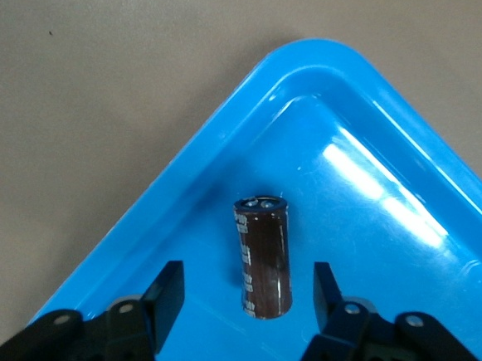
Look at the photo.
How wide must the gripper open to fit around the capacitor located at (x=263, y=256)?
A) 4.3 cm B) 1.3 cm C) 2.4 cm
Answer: C) 2.4 cm
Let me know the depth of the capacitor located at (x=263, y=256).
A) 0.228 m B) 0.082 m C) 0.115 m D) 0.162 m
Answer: D) 0.162 m
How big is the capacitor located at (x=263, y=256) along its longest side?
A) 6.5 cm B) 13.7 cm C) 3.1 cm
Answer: A) 6.5 cm
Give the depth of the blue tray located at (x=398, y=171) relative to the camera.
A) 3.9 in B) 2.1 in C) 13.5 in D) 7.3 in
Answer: D) 7.3 in
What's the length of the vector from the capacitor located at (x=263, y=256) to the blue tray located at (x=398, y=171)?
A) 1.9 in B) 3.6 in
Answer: B) 3.6 in
